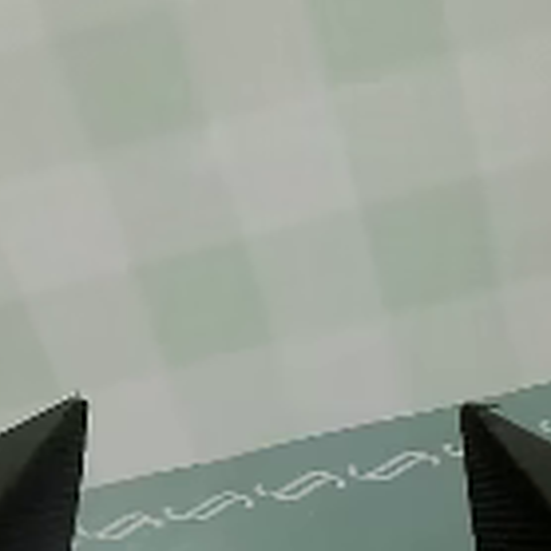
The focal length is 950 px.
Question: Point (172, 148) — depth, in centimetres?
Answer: 30.9 cm

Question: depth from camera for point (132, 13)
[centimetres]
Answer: 29.5 cm

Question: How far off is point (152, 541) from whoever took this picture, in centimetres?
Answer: 36.0 cm

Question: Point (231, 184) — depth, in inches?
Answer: 12.3 in

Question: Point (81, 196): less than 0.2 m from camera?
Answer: no

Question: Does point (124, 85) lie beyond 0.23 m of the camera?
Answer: yes

